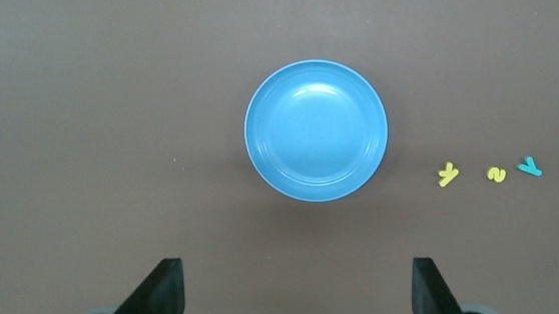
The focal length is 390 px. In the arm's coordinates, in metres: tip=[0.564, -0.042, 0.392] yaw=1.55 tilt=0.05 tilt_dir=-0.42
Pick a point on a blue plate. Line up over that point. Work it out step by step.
Blue plate: pixel (315, 120)
Spot straight below the gripper: (322, 125)
Error right in the image: about -0.010 m
Error up in the image: about 0.008 m
Image right, in the arm's axes = (cos(yaw), sin(yaw)) = (cos(1.55), sin(1.55)) = (0.021, 1.000)
Image up, in the arm's axes = (-sin(yaw), cos(yaw)) = (-1.000, 0.021)
Move = error right * image right + error up * image up = -0.010 * (0.021, 1.000) + 0.008 * (-1.000, 0.021) = (-0.008, -0.010) m
Target = tip + move = (0.564, -0.042) + (-0.008, -0.010) = (0.556, -0.052) m
Distance to move = sqrt((-0.008)^2 + (-0.010)^2) = 0.013 m
Lined up already (within 0.02 m)? 0.013 < 0.02, so yes
